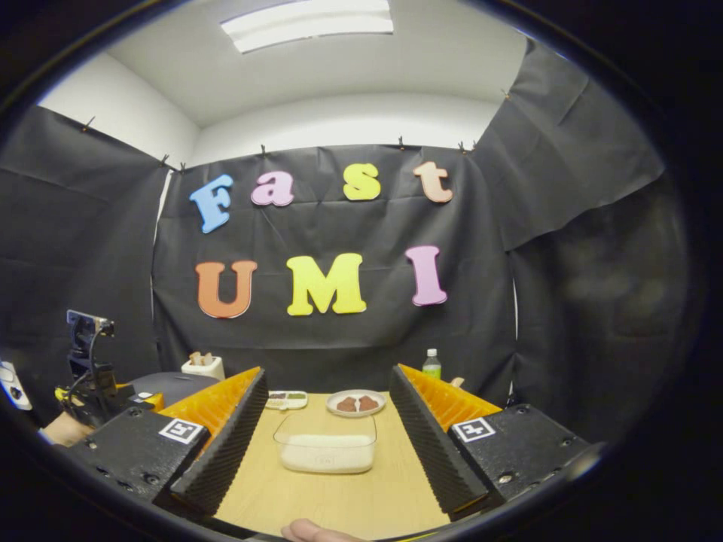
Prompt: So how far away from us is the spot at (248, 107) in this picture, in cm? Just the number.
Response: 165.5

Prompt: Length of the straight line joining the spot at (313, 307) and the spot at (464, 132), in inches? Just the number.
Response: 69.9

